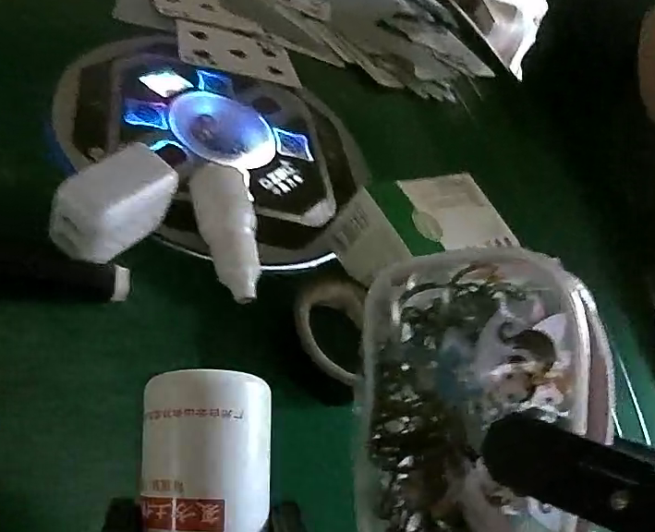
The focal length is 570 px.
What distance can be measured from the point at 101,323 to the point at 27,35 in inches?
8.51

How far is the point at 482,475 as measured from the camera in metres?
0.144

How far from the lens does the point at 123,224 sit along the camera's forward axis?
0.217 meters

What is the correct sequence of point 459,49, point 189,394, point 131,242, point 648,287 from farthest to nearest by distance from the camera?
1. point 459,49
2. point 648,287
3. point 131,242
4. point 189,394

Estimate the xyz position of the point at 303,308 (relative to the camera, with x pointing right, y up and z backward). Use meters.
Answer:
(-0.011, -0.019, -0.252)

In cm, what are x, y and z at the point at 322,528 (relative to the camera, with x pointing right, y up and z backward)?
(0.1, -10.5, -21.3)

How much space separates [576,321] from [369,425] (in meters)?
0.069

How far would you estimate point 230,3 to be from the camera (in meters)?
0.436

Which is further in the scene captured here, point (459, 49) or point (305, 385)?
point (459, 49)

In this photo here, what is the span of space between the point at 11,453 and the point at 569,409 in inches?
7.07

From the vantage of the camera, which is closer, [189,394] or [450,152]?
[189,394]

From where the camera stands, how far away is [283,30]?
1.457 feet

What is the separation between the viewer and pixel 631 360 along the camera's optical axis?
432 millimetres

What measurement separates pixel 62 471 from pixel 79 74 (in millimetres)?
234

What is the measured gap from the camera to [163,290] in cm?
24.2

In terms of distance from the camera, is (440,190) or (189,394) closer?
(189,394)

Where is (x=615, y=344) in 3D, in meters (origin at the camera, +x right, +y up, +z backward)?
(0.242, -0.052, -0.429)

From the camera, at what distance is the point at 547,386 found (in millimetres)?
141

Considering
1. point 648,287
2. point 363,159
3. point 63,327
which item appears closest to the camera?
point 63,327

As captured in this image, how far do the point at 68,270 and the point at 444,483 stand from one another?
0.163 metres

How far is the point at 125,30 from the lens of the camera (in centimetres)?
35.0

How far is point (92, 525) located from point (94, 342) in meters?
0.074

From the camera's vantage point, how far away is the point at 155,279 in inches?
9.55
